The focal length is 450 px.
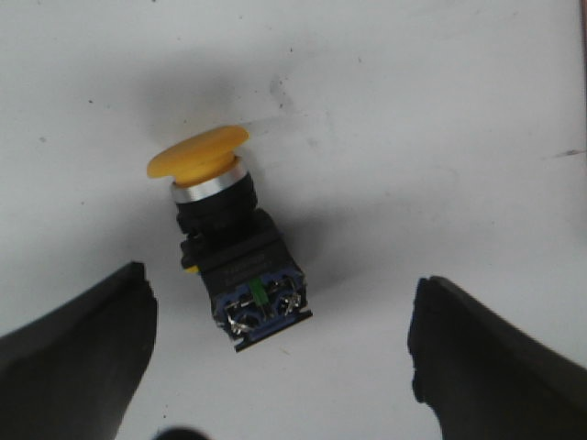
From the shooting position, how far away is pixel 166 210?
0.177 m

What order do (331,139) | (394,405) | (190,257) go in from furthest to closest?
(394,405) → (331,139) → (190,257)

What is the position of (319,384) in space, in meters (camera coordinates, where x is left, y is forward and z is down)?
(-0.011, 0.202, 0.083)

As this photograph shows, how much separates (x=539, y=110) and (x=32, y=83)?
207 mm

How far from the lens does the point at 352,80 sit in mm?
184

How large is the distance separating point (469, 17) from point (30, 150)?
0.589 feet

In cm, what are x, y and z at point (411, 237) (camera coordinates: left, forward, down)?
(-5.2, 20.0, 1.7)

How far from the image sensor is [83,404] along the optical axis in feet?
0.264

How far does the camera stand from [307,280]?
0.635 feet

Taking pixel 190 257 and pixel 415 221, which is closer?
pixel 190 257

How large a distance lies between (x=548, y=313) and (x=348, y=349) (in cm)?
10.3

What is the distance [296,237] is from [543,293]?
0.414 feet

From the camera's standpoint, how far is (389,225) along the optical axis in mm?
197

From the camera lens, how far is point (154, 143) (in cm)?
17.2

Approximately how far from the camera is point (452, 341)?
95 millimetres

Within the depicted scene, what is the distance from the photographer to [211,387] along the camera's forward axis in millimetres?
192

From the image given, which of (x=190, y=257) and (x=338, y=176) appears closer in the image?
(x=190, y=257)

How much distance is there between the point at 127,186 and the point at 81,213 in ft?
0.063

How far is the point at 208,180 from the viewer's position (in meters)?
0.150

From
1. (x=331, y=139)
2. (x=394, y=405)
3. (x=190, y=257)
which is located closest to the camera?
(x=190, y=257)

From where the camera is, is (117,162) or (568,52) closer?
(117,162)

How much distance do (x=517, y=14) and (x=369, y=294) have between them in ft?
0.448

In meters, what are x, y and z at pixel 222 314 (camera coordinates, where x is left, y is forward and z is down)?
(0.025, 0.160, 0.041)
